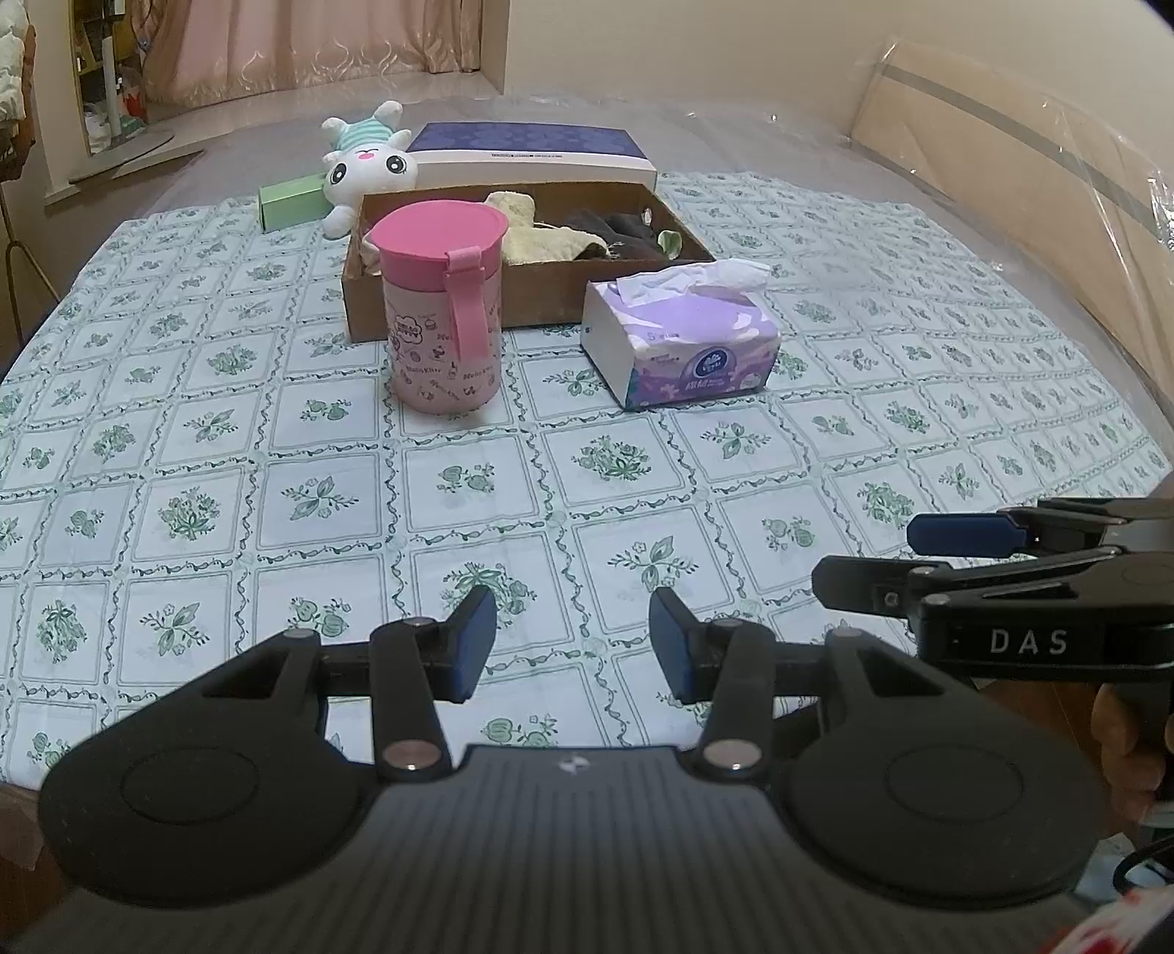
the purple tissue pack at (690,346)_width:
3.4 in
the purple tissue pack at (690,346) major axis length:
6.4 in
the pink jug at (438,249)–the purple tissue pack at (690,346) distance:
7.5 in
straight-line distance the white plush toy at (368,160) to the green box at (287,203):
5.2 in
